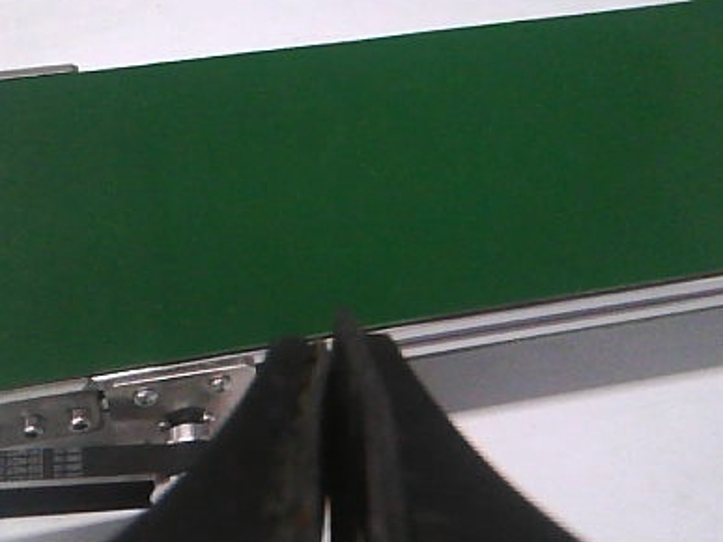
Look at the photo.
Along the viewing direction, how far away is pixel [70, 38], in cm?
The camera sees pixel [70, 38] at a depth of 49.6cm.
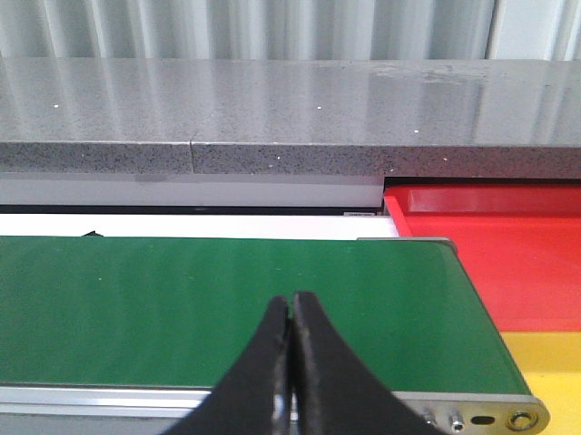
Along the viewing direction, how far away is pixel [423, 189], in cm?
The camera sees pixel [423, 189] at a depth of 52.4cm.
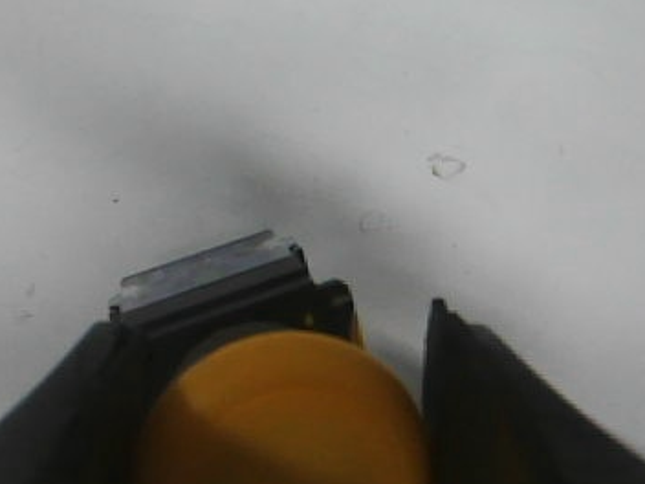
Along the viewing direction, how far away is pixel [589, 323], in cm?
The camera sees pixel [589, 323] at a depth of 23.8cm.
